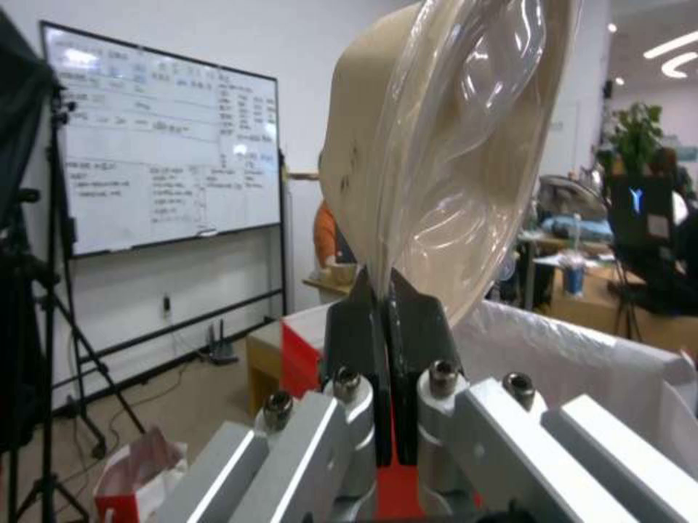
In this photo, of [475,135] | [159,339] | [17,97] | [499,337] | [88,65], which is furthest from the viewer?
[159,339]

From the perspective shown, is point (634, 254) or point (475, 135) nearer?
point (475, 135)

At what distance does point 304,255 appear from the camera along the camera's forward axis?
324.2 centimetres

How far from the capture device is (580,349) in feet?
1.101

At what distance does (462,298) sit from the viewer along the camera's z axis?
188 mm

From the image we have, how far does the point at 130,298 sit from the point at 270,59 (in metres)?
1.704

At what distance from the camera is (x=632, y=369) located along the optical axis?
30.1cm

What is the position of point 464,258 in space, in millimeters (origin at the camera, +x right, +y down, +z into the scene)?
(64, -2, 194)

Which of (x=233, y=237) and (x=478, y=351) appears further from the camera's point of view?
(x=233, y=237)

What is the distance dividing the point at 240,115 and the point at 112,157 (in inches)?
35.02

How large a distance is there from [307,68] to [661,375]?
3.247 metres

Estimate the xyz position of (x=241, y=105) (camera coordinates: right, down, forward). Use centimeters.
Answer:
(-77.5, -86.4, 255.9)

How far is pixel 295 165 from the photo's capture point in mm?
3150

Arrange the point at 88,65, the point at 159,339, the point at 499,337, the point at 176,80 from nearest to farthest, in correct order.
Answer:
the point at 499,337
the point at 88,65
the point at 176,80
the point at 159,339

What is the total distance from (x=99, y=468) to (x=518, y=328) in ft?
6.977

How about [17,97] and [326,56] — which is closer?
[17,97]

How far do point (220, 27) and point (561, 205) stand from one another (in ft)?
8.471

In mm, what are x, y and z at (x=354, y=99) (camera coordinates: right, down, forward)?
(3, -55, 158)

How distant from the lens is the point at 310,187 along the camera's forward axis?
3210 millimetres

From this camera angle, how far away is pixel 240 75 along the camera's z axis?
8.300 ft

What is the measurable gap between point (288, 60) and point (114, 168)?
157.0 cm

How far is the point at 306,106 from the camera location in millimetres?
3188

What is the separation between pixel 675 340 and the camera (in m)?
1.289
